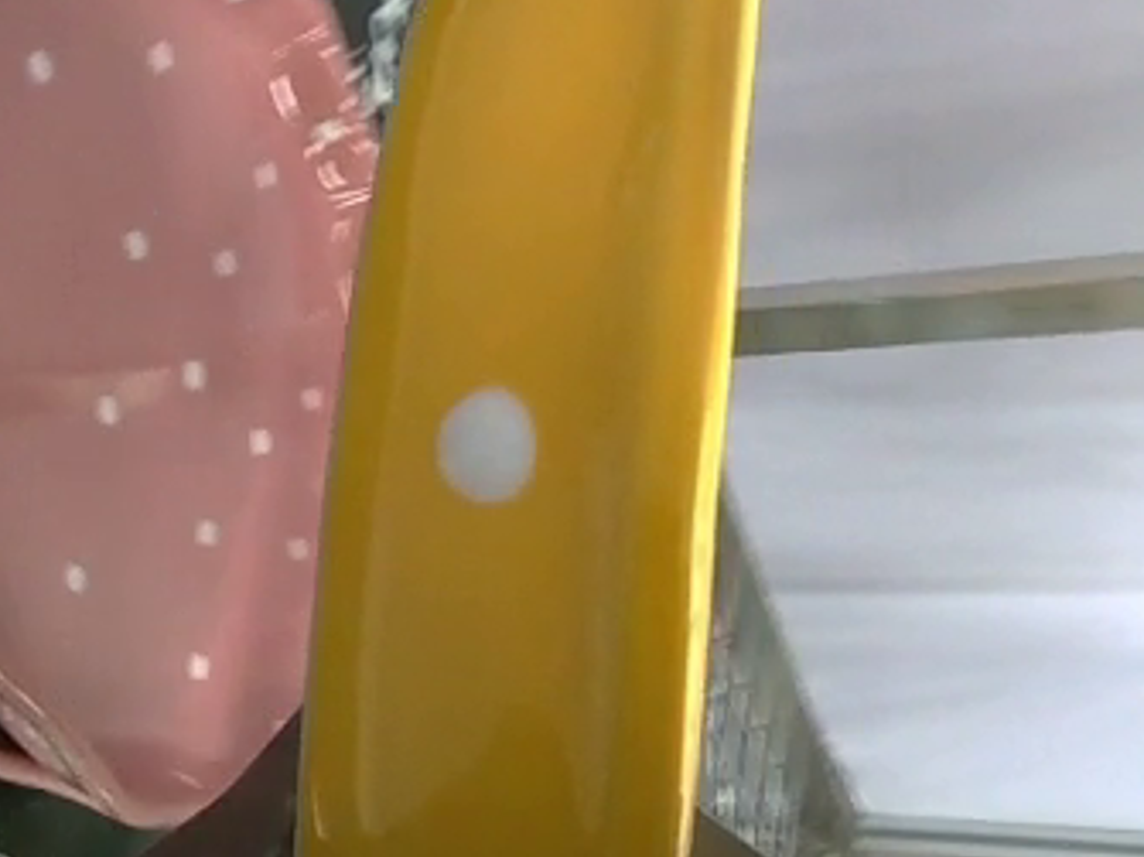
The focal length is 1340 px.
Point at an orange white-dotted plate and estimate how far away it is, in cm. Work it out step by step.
Location: (537, 353)
Endpoints: (332, 478), (717, 509)
Span in the image = √((717 − 332)² + (509 − 478)²) = 386 px
Physical span ≈ 1.9 cm
Depth = focal length × physical span / span in the image = 1340 × 1.9 / 386 = 6.6 cm
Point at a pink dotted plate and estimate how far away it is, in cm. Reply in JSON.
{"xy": [107, 169], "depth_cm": 26.0}
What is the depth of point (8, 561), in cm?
23.2
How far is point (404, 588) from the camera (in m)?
0.066
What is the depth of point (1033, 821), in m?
1.032
